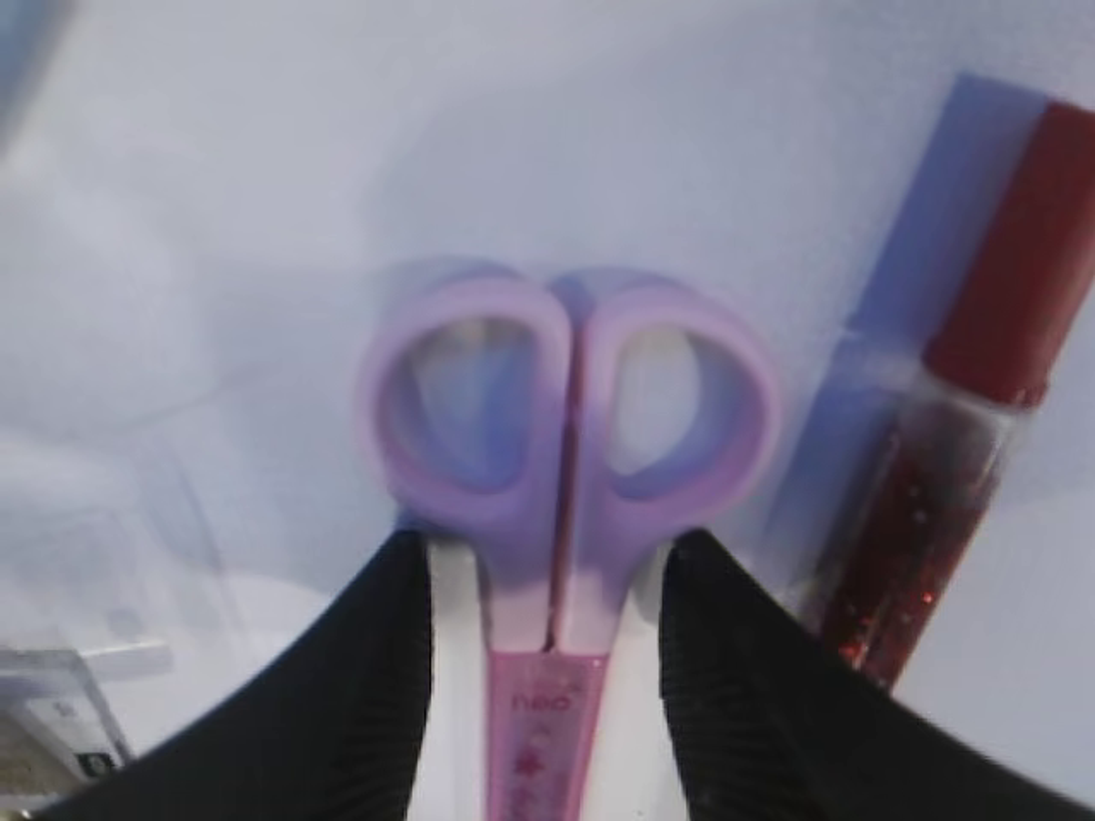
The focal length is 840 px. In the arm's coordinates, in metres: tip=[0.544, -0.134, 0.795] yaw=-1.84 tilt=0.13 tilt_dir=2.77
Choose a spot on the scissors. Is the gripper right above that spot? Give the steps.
Scissors: at (556, 430)
Going straight down, the gripper lands at: (542, 553)
Offset right in the image ≈ 0.002 m
Offset up in the image ≈ 0.024 m
Image right, in the arm's axes = (cos(yaw), sin(yaw)) = (cos(-1.84), sin(-1.84)) = (-0.266, -0.964)
Image up, in the arm's axes = (-sin(yaw), cos(yaw)) = (0.964, -0.266)
Move = offset right · image right + offset up · image up = 0.002 · (-0.266, -0.964) + 0.024 · (0.964, -0.266) = (0.023, -0.008) m
Target = tip + move = (0.544, -0.134) + (0.023, -0.008) = (0.567, -0.142) m
Length of the move = √(0.023² + (-0.008)²) = 0.024 m
Lined up (within 0.02 m)? 0.024 ≥ 0.02, so no
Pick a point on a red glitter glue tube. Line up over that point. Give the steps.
Red glitter glue tube: at (958, 464)
Going straight down, the gripper lands at: (542, 553)
Offset right in the image ≈ 0.049 m
Offset up in the image ≈ 0.024 m
Image right, in the arm's axes = (cos(yaw), sin(yaw)) = (cos(-1.84), sin(-1.84)) = (-0.266, -0.964)
Image up, in the arm's axes = (-sin(yaw), cos(yaw)) = (0.964, -0.266)
Move = offset right · image right + offset up · image up = 0.049 · (-0.266, -0.964) + 0.024 · (0.964, -0.266) = (0.010, -0.054) m
Target = tip + move = (0.544, -0.134) + (0.010, -0.054) = (0.554, -0.188) m
Length of the move = √(0.010² + (-0.054)²) = 0.055 m
Lined up already (within 0.02 m)? 0.055 ≥ 0.02, so no
